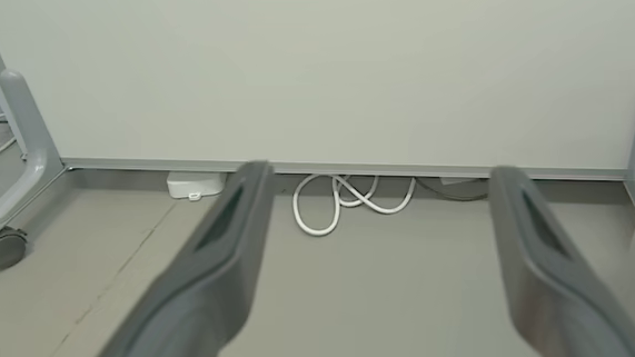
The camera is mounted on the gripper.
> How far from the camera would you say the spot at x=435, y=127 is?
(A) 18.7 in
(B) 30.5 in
(B) 30.5 in
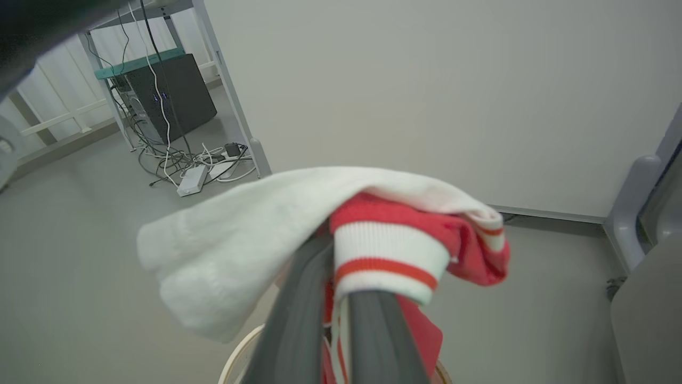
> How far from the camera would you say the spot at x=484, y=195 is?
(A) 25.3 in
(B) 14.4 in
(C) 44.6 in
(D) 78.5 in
(A) 25.3 in
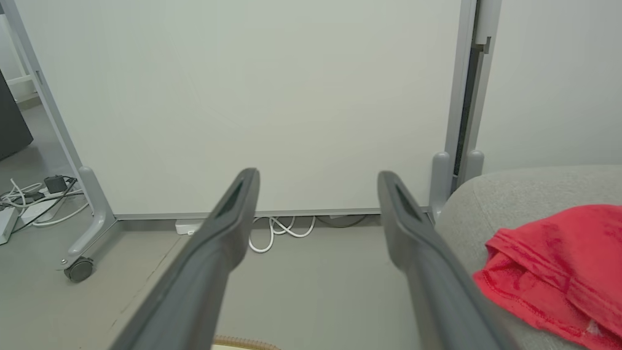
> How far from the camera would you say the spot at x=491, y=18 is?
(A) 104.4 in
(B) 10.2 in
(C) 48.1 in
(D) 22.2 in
(D) 22.2 in
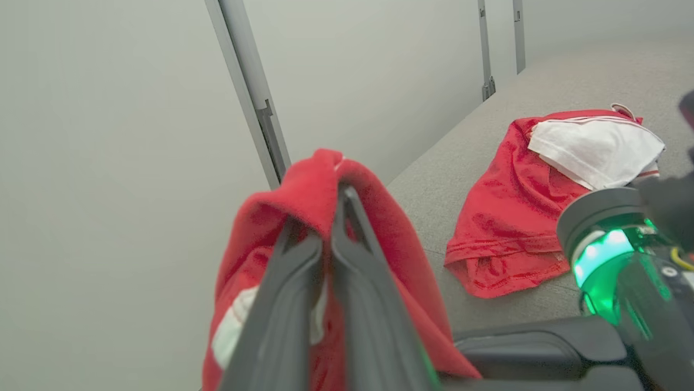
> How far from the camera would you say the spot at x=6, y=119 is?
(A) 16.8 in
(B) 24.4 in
(A) 16.8 in
